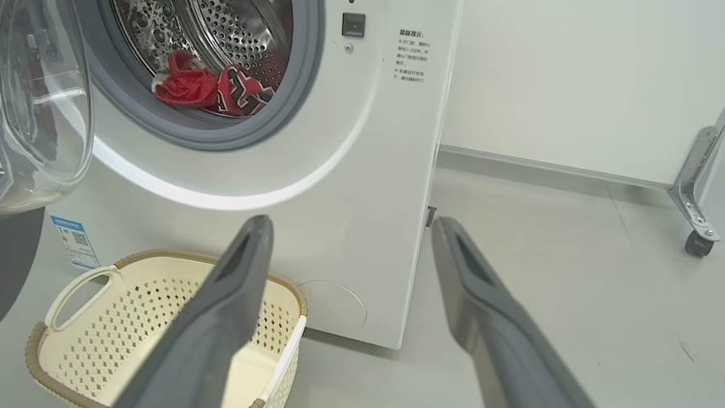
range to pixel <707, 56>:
80.0 cm
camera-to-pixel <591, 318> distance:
71.8 cm
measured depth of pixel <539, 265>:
82.1 cm
